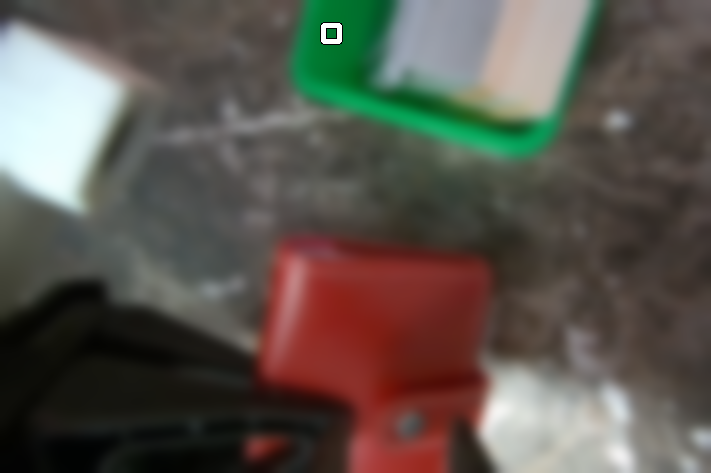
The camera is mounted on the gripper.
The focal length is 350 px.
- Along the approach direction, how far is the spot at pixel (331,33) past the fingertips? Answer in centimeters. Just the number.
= 9.4
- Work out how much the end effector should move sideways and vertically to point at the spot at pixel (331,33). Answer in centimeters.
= 2.3 to the left and 9.2 up
